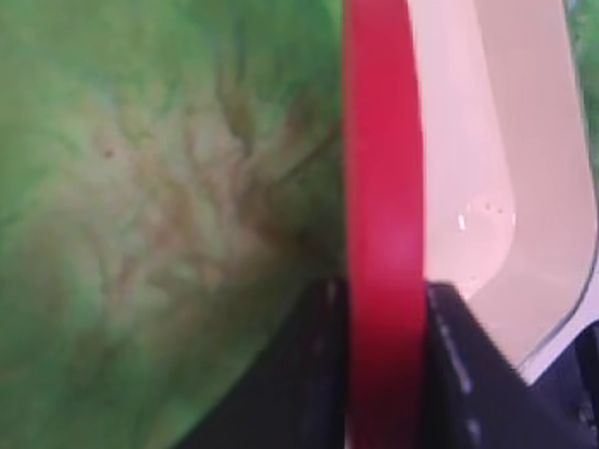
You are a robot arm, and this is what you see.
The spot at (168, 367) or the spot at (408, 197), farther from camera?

The spot at (168, 367).

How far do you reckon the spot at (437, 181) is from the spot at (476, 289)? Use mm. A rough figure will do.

About 39 millimetres.

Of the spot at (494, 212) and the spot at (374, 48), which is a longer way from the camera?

The spot at (494, 212).

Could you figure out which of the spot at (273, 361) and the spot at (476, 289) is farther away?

The spot at (476, 289).

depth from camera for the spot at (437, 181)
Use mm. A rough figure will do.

About 234 millimetres.

